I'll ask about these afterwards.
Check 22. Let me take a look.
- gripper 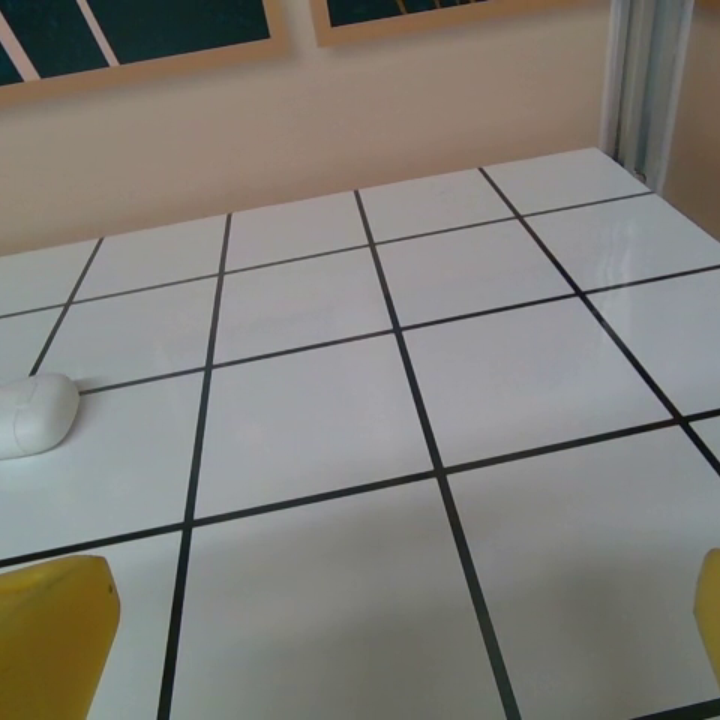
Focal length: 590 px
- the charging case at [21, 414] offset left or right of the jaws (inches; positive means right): -6.7
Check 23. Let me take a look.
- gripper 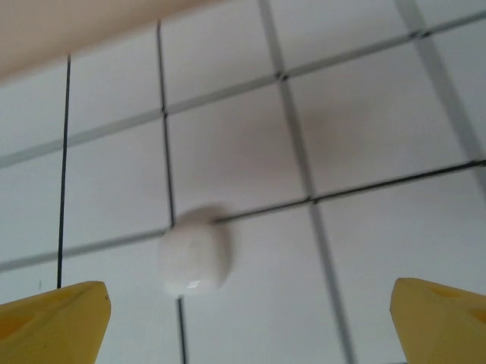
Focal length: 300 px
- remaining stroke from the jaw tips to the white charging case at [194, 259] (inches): 3.3
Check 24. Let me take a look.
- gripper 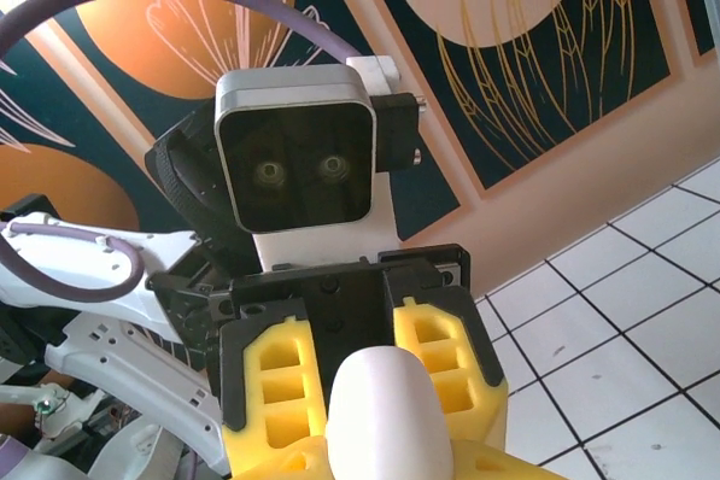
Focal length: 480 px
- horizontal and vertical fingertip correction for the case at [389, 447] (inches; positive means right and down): [-0.1, -0.7]
